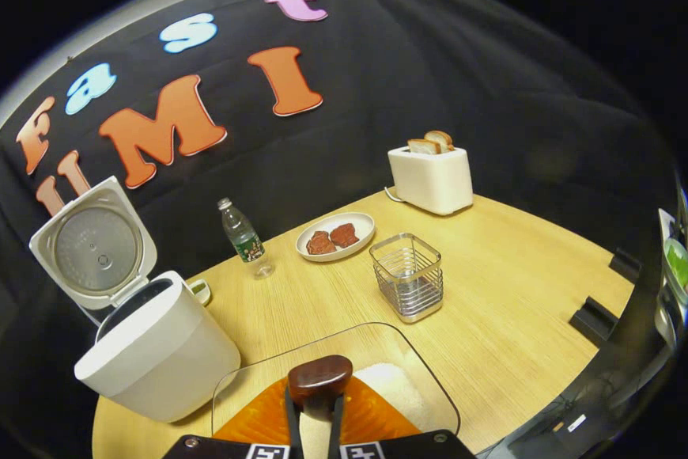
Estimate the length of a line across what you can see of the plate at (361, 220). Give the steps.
True size ≈ 19.8 cm
Edge pixels: (296, 250), (374, 224)
Size in the image = √((374 - 296)² + (250 - 224)²) = 82 px
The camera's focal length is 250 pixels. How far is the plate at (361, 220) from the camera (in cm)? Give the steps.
Distance from the camera = focal length × true size / size in the image = 250 × 19.8 / 82 = 60.4 cm
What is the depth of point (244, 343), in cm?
41.4
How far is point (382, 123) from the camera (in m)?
0.670
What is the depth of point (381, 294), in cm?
39.1
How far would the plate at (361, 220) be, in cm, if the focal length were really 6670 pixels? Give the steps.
Distance from the camera = focal length × true size / size in the image = 6670 × 19.8 / 82 = 1610.6 cm
